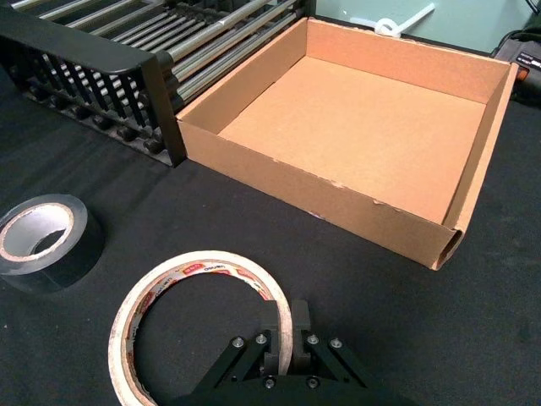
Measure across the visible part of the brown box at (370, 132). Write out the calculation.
Actual span ≈ 19.9 cm
Edge pixels: (217, 83), (485, 170)
Apparent span = sqrt((485 - 217)^2 + (170 - 83)^2) = 282 px
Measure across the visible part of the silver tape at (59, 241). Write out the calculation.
Actual span ≈ 6.2 cm
Edge pixels: (51, 194), (51, 291)
Apparent span = 291 - 194 = 97 px
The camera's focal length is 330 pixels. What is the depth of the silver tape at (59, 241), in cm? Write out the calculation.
Distance from the camera = focal length * actual span / apparent span = 330 * 6.2 / 97 = 21.1 cm
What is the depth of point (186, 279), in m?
0.200
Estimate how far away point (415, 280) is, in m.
0.194
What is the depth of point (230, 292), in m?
0.194
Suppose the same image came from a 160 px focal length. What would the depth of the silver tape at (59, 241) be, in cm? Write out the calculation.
Distance from the camera = focal length * actual span / apparent span = 160 * 6.2 / 97 = 10.2 cm
